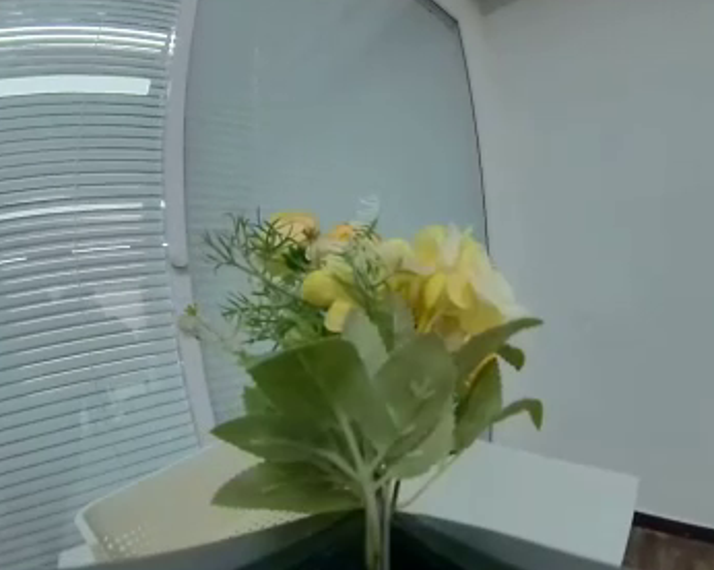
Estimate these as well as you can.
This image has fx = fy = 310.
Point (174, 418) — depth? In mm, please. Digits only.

497

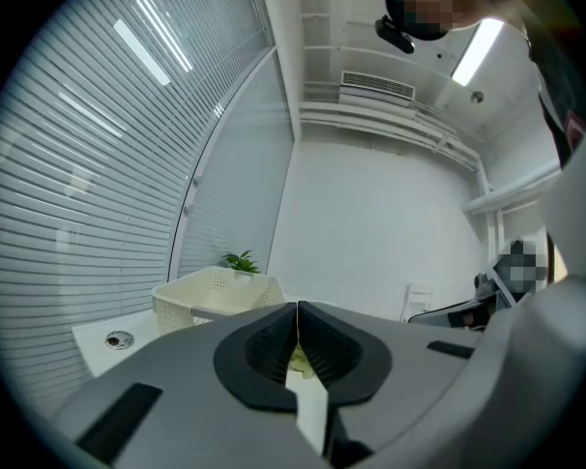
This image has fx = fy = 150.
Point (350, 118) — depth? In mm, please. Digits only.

1454

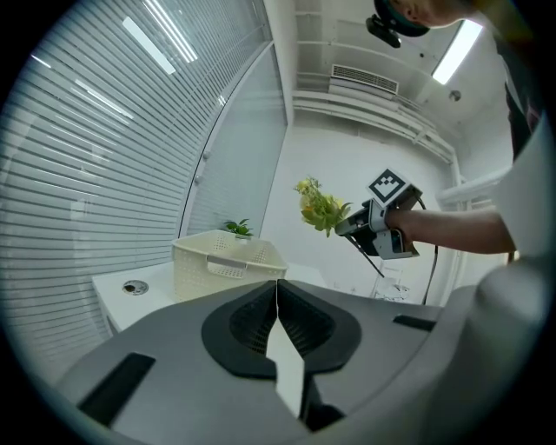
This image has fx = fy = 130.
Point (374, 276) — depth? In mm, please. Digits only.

1479

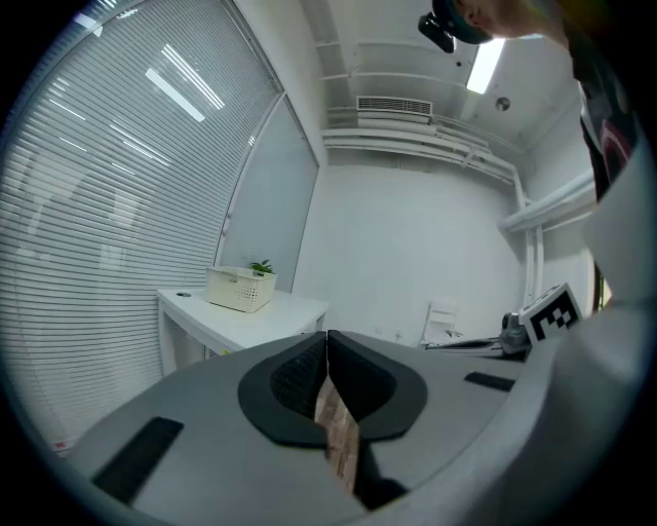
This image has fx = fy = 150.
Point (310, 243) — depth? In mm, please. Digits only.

1977

